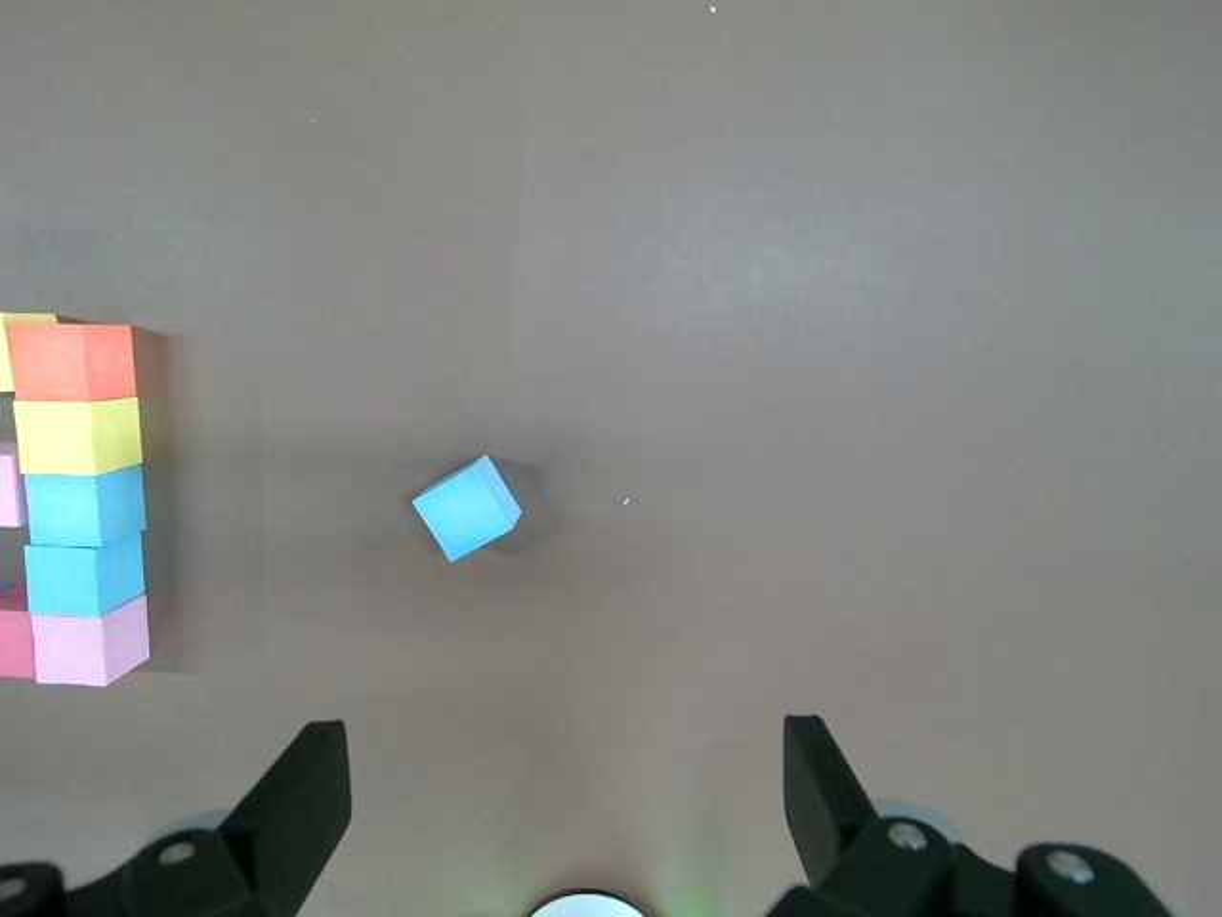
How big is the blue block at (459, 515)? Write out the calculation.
Real size ≈ 7.7 cm
Endpoints: (430, 533), (509, 486)
Size in the image = sqrt((509 - 430)^2 + (533 - 486)^2) = 92 px
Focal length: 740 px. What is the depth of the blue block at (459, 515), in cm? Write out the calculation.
Depth = focal length * real size / size in the image = 740 * 7.7 / 92 = 61.9 cm
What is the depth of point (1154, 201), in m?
0.605
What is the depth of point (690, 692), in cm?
68.3
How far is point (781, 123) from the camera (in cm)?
59.9
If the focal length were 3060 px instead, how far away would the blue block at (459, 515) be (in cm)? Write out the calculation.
Depth = focal length * real size / size in the image = 3060 * 7.7 / 92 = 256.1 cm
